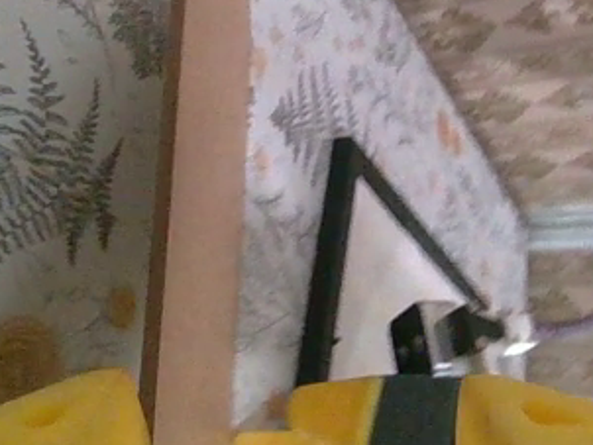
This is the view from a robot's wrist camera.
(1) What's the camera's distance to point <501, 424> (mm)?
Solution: 79 mm
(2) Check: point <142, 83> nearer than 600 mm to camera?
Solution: yes
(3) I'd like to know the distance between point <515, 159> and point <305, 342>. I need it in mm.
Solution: 552 mm
